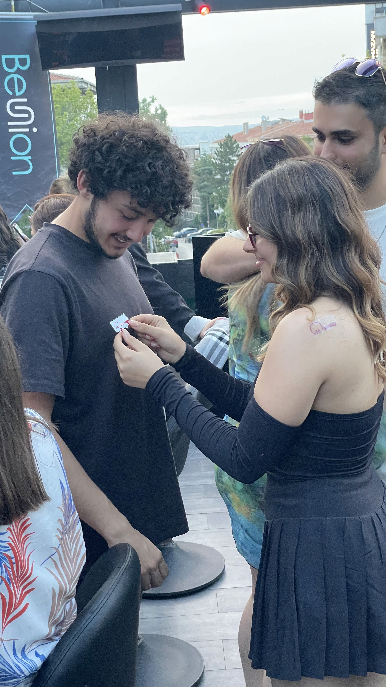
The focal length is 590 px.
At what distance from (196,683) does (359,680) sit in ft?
3.44

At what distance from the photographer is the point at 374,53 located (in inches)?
160

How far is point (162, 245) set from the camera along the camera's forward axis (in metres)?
4.69

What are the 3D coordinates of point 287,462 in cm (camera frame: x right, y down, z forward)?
(20, 25, 122)

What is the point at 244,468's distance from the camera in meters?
1.22

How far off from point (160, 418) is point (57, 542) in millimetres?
704

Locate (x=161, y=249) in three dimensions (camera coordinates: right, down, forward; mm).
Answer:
(-255, -755, 4711)

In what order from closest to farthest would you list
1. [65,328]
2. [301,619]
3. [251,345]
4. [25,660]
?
[25,660]
[301,619]
[65,328]
[251,345]

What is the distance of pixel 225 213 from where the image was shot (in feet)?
14.6

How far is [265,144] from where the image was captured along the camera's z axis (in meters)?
1.64

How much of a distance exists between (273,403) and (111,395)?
1.67 feet

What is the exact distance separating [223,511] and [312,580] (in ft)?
7.59

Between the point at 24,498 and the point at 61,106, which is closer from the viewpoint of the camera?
the point at 24,498

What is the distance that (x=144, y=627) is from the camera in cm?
249

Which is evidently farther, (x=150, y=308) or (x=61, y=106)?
(x=61, y=106)

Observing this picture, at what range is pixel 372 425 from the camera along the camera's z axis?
120 centimetres

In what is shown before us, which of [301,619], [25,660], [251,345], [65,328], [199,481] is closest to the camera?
[25,660]

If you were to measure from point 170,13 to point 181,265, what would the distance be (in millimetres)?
1773

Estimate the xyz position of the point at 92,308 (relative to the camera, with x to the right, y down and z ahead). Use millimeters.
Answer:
(-251, -88, 1469)

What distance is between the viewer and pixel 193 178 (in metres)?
1.84

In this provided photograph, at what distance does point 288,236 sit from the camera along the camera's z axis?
1.18 meters

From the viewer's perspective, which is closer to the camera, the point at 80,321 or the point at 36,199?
the point at 80,321

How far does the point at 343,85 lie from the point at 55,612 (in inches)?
55.2
